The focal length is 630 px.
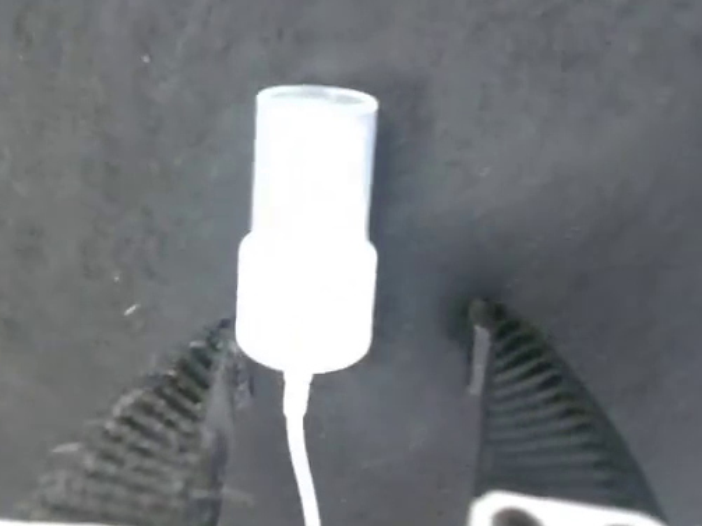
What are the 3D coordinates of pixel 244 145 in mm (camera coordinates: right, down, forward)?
(-18, -20, 106)

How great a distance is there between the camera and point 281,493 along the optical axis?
0.15m

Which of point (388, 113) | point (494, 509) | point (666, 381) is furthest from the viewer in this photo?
point (666, 381)

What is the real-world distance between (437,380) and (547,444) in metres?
0.04

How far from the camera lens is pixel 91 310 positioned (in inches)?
4.68

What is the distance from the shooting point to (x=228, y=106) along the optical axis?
10.2 cm

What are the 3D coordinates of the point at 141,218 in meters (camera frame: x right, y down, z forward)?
(-0.037, -0.008, 0.110)

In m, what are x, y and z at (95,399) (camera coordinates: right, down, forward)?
(-0.053, 0.028, 0.129)

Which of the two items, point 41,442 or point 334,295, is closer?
point 334,295

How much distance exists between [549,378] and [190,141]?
6.9 cm

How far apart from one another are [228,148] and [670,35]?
71 millimetres

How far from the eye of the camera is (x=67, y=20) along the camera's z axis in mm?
95

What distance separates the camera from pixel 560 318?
121 mm

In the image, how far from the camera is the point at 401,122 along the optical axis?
10.4 centimetres

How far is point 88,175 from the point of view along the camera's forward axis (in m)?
0.11

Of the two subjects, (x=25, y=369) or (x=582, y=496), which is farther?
(x=25, y=369)

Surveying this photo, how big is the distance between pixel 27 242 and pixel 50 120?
24 millimetres

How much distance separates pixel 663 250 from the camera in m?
0.11

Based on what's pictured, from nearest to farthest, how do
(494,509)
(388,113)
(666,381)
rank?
(494,509) < (388,113) < (666,381)

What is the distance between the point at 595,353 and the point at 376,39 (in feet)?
0.24

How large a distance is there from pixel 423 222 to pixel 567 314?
0.108ft

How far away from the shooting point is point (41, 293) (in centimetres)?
11.7

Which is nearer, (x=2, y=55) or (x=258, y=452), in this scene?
(x=2, y=55)
